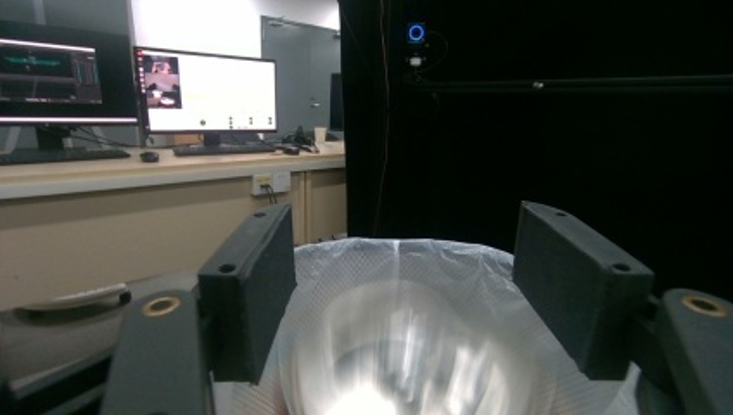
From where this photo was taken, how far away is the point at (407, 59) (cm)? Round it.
roughly 146 centimetres
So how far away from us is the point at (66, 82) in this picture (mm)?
roughly 1421 millimetres
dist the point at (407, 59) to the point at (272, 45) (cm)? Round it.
roughly 374 centimetres
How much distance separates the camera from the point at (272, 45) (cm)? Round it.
roughly 464 centimetres
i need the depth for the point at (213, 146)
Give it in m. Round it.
roughly 1.83 metres
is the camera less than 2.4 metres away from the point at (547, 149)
yes
